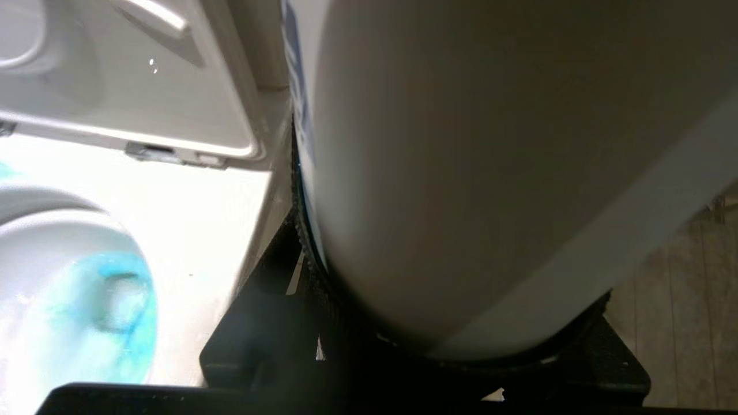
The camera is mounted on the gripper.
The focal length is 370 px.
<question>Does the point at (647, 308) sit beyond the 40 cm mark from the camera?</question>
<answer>Yep.</answer>
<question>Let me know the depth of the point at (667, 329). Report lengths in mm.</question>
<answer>770 mm.</answer>
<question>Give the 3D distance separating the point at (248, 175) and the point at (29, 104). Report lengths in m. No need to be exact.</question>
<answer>0.19 m.</answer>
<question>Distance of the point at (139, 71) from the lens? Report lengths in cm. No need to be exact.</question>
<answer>26 cm.</answer>
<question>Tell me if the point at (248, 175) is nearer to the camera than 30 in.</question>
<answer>Yep.</answer>
